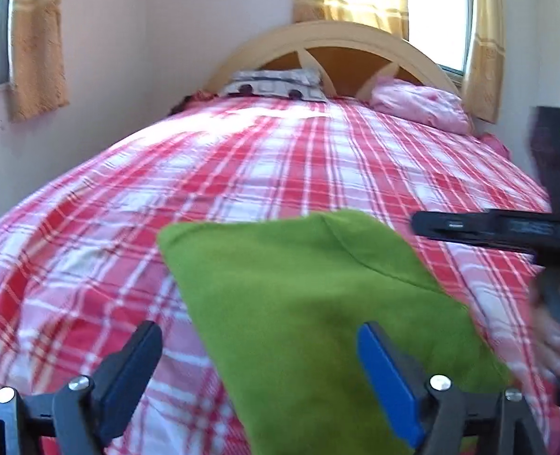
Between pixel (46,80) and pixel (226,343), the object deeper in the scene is pixel (46,80).
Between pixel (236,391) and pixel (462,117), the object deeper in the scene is pixel (462,117).
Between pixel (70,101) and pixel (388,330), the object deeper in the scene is pixel (70,101).
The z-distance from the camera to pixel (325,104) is 138.5 centimetres.
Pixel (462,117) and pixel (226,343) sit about 164.6 centimetres from each other.
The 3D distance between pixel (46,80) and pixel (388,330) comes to 142.2 centimetres.
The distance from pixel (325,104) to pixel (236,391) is 147.0 centimetres.
